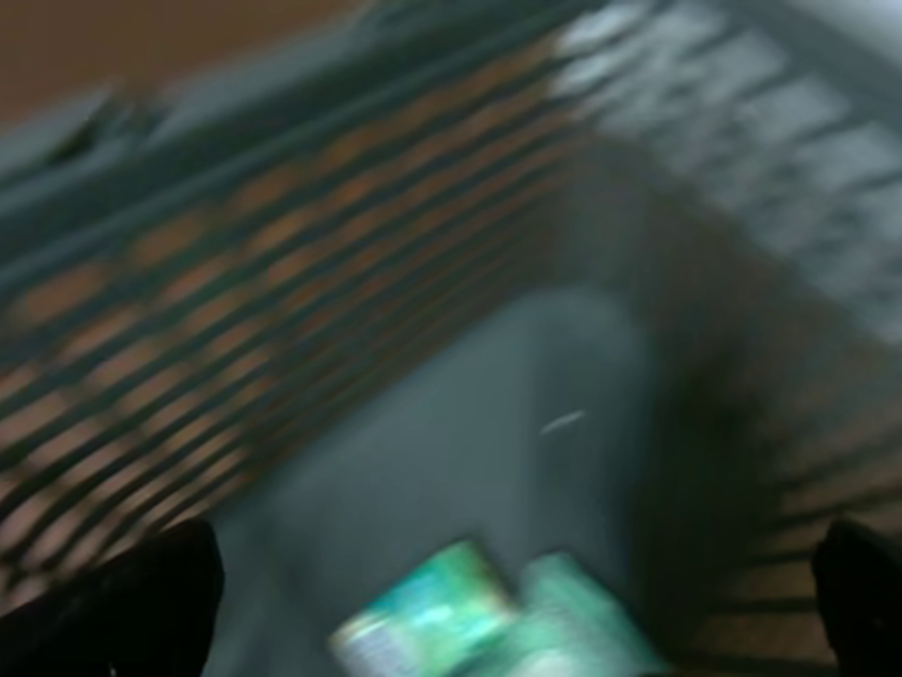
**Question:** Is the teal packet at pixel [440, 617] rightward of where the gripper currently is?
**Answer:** No

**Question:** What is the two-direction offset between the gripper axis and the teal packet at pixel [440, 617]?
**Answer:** Shift 0.04m left and 0.21m down.

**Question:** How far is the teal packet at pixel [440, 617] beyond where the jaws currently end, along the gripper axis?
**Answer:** Around 0.16m forward.

